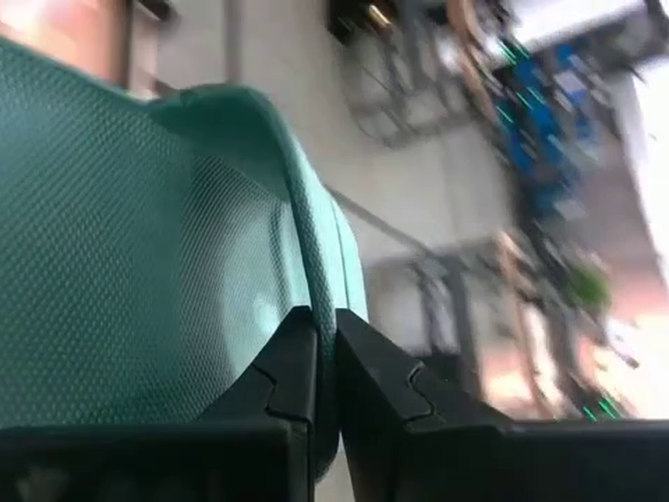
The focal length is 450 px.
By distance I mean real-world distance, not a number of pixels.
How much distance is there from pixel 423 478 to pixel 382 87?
367.9 cm

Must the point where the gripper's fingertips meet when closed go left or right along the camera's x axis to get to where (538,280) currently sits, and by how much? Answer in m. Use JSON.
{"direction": "right", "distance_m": 1.207}

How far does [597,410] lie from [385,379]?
321.2 cm

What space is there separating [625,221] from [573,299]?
8.397 ft

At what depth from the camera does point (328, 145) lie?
2872mm

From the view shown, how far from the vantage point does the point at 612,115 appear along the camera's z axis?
4.678m

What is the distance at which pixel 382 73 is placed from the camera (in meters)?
3.455

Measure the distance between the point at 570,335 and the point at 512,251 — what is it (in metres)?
0.574

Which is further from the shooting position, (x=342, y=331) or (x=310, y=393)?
(x=342, y=331)

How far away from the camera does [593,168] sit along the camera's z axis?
4834 millimetres

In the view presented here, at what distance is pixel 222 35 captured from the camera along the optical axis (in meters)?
2.150

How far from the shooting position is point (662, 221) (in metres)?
4.532

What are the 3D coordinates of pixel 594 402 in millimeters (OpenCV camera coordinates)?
(1479, 867, 2755)

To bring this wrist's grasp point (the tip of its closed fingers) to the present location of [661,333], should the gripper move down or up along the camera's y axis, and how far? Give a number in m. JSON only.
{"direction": "down", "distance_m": 0.679}

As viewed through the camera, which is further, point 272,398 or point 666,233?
point 666,233

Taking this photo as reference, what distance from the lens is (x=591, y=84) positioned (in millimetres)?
4610

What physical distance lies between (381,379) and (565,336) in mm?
3006

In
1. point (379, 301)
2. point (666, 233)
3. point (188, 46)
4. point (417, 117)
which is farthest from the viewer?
point (666, 233)

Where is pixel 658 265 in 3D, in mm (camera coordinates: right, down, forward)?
(2890, 131, 4358)

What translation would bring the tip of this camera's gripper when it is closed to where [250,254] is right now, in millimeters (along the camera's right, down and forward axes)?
(-32, -16, 64)

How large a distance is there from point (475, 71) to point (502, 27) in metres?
0.803

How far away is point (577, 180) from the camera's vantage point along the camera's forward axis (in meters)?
4.911

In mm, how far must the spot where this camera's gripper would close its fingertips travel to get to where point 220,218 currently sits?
80

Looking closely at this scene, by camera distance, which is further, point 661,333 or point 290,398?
point 661,333

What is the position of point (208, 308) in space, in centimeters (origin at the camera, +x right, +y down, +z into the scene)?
(-4.6, 2.1, 16.0)

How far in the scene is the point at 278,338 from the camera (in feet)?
0.282

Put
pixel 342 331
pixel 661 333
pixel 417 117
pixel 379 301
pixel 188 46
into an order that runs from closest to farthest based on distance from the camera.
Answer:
pixel 342 331 → pixel 188 46 → pixel 379 301 → pixel 417 117 → pixel 661 333
